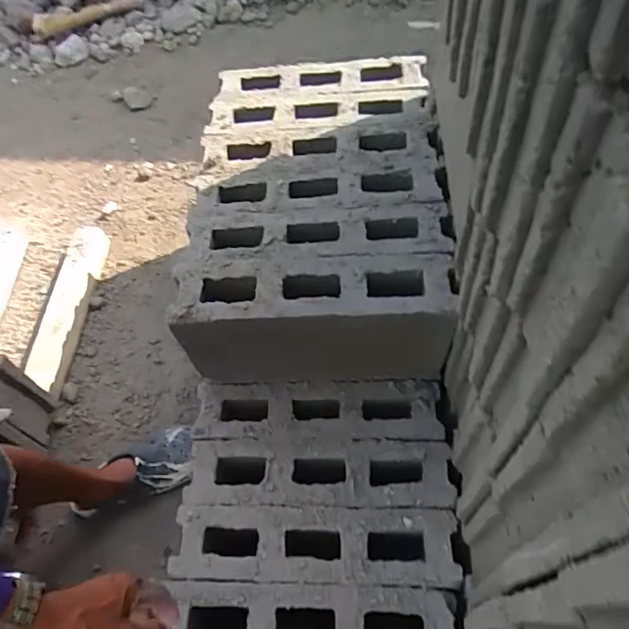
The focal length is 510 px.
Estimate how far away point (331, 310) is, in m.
0.714
